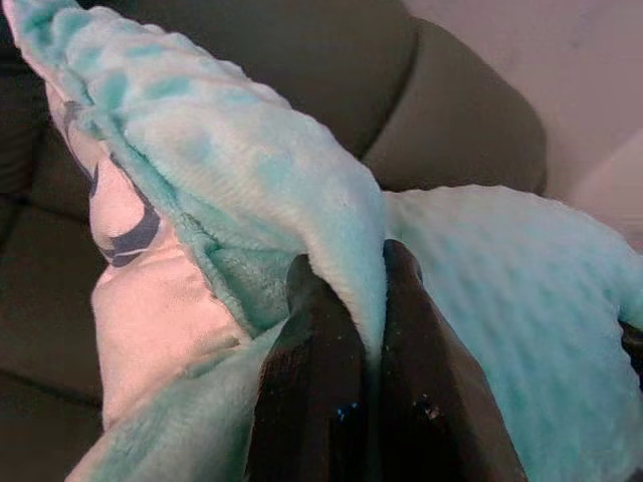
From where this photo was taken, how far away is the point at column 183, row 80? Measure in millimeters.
approx. 120 mm
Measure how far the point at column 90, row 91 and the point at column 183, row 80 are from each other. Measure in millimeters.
approx. 37 mm
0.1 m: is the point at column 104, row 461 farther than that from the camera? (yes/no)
no
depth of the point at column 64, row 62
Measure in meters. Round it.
approx. 0.14 m
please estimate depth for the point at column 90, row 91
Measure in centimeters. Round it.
approx. 13 cm
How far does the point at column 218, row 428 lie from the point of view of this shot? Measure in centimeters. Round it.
approx. 7 cm
